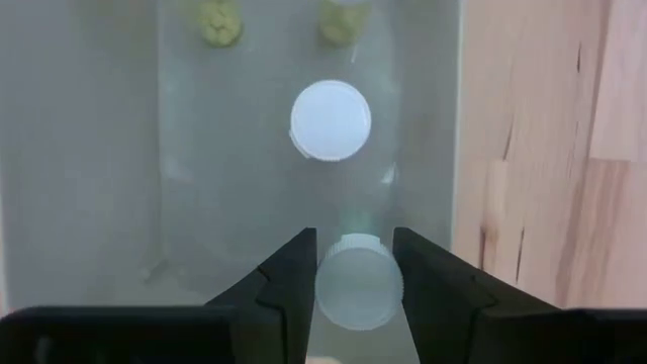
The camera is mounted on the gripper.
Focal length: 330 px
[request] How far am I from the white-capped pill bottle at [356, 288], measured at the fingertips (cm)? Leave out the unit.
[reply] 2.1
